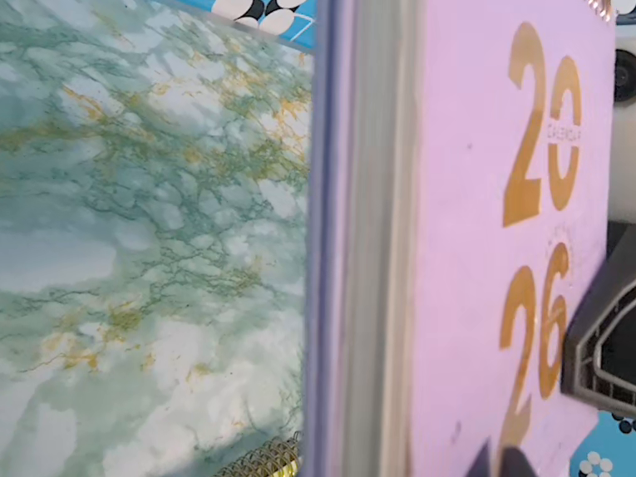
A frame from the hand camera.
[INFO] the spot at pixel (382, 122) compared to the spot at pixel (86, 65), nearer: The spot at pixel (382, 122).
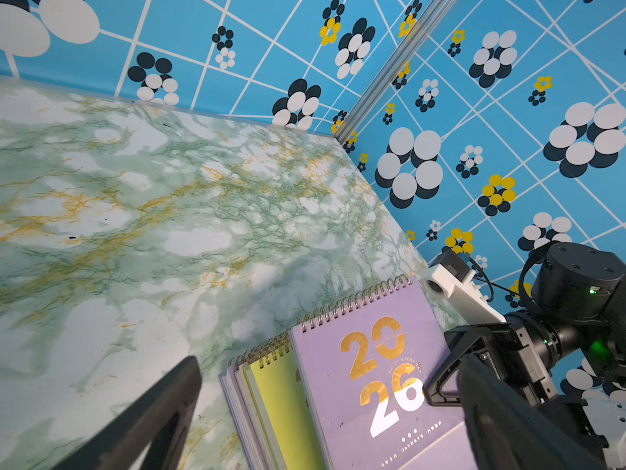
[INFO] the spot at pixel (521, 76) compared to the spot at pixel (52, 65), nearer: The spot at pixel (52, 65).
